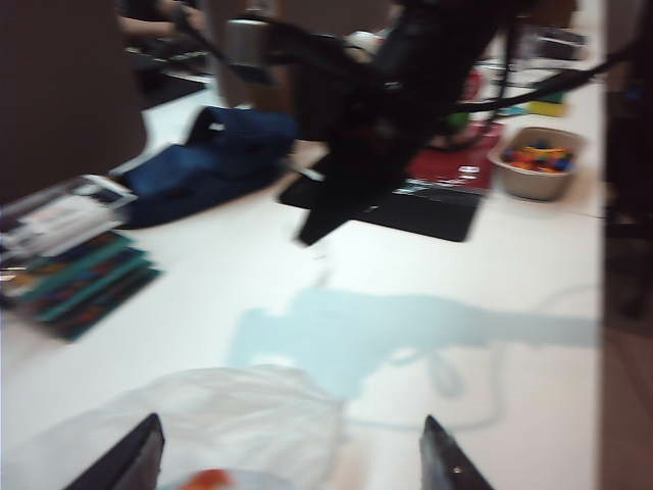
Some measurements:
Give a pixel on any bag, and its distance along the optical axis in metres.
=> [236, 419], 0.39 meters
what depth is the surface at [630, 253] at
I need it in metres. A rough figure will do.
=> 1.81
